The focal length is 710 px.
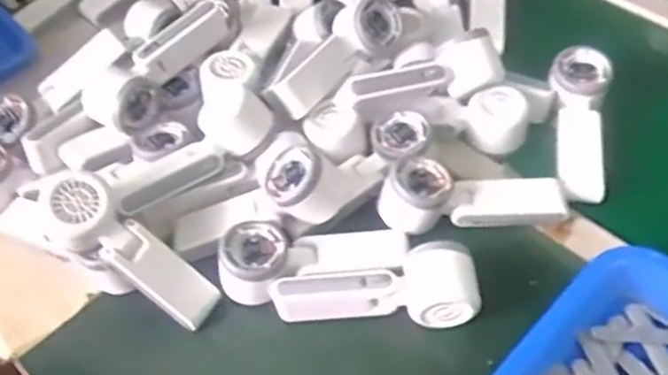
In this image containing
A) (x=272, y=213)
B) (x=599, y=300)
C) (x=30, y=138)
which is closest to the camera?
(x=599, y=300)

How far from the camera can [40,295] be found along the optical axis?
659 millimetres

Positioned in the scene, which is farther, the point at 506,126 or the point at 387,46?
the point at 387,46

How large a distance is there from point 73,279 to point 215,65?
0.822 feet

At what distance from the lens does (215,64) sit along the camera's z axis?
2.359 feet

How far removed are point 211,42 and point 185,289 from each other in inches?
11.80

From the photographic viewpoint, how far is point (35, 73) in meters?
0.859

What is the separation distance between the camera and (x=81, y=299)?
0.656 m

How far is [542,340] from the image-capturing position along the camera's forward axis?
55.8 cm

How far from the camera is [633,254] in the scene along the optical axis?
609 mm

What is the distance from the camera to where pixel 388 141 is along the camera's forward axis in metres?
0.693

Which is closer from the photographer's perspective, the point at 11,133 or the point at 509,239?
the point at 509,239

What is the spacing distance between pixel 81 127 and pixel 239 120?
0.629 feet

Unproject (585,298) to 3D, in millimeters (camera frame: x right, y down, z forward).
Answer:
(209, 92, 588)

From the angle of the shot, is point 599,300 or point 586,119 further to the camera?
point 586,119

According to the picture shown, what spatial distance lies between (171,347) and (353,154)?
253mm

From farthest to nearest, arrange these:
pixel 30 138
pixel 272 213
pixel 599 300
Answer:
pixel 30 138 → pixel 272 213 → pixel 599 300

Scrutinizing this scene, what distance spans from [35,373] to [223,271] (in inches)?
7.68

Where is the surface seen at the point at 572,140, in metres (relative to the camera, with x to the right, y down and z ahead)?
(0.246, -0.049, 0.728)

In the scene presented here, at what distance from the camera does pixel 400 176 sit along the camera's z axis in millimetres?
645

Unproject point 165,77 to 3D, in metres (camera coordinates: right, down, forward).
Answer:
(-0.186, -0.122, 0.780)

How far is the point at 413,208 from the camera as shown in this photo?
0.643 metres
